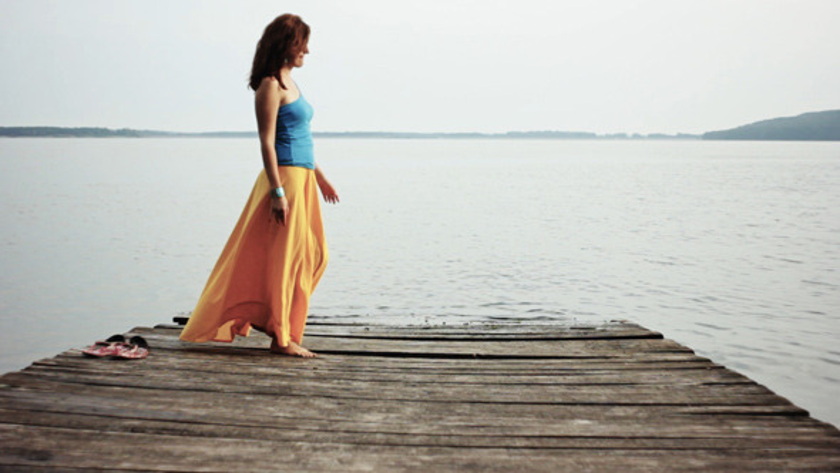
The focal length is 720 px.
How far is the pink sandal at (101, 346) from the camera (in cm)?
447.3
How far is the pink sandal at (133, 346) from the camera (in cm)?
454.3
